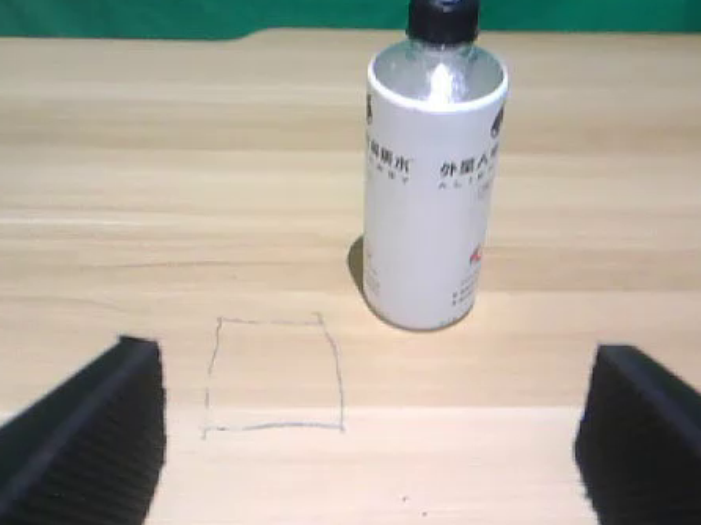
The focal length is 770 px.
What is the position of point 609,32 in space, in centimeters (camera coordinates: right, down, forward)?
(24.0, -21.5, 70.6)

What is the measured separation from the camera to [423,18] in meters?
0.322

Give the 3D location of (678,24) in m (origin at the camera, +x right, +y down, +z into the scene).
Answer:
(0.302, -0.220, 0.699)

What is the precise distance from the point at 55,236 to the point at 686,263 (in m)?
0.391

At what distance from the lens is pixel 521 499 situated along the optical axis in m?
0.360

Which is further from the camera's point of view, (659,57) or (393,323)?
(659,57)

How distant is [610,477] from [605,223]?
16.32 inches

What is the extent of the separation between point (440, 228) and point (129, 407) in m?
0.282

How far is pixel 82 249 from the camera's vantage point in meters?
0.483

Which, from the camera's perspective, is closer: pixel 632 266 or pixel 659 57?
pixel 632 266

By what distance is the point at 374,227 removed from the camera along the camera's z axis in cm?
39.6

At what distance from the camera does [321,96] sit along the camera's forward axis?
2.019 ft

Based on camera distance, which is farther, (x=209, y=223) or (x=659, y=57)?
(x=659, y=57)

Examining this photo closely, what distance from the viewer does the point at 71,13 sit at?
709 millimetres

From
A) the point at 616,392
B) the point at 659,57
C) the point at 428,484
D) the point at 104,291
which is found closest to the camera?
the point at 616,392

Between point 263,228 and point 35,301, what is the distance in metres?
0.138

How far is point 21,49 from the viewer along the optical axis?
2.190 ft

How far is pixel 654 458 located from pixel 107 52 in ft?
2.133

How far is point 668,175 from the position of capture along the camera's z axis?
0.541 m

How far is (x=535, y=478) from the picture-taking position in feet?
1.204

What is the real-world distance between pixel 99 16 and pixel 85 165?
23.3 cm

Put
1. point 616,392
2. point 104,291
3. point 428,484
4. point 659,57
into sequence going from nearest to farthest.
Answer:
1. point 616,392
2. point 428,484
3. point 104,291
4. point 659,57

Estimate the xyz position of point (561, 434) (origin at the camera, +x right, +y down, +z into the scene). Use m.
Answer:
(0.104, 0.085, 0.384)
